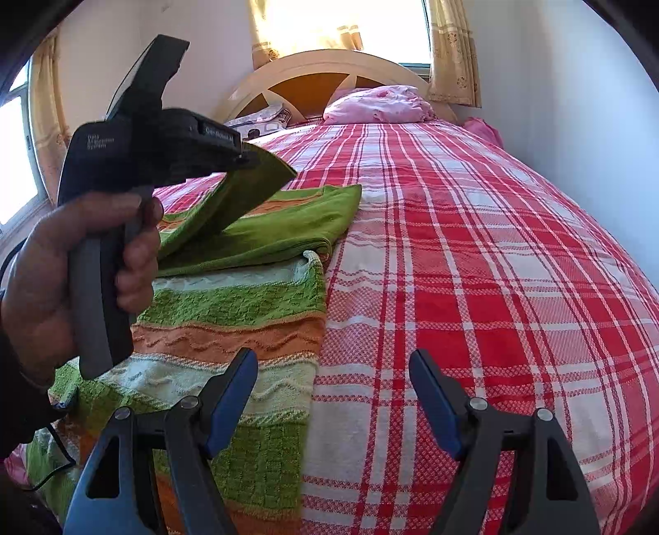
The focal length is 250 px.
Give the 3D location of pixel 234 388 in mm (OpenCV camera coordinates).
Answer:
(-37, 40, 85)

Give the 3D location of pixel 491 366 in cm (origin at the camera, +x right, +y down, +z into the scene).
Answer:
(9.7, 5.1, 12.7)

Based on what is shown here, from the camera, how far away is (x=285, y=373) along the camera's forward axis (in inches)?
5.48

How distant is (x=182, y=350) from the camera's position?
160mm

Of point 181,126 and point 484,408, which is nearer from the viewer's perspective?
point 484,408

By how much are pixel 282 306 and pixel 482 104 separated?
1990 mm

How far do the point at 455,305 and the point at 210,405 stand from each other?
0.169m

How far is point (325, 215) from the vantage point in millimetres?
276

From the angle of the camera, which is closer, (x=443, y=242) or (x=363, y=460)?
(x=363, y=460)

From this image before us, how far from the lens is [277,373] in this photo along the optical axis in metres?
0.140

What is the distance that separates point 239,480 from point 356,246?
0.223m

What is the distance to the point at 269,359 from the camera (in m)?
0.150

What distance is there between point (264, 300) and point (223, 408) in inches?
4.89

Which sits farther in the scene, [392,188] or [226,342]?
[392,188]

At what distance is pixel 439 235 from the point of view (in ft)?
0.835

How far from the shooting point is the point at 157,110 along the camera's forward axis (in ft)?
0.269

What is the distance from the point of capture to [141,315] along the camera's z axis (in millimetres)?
194

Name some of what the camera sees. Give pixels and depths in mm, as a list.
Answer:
- sweater (237, 305): 192 mm
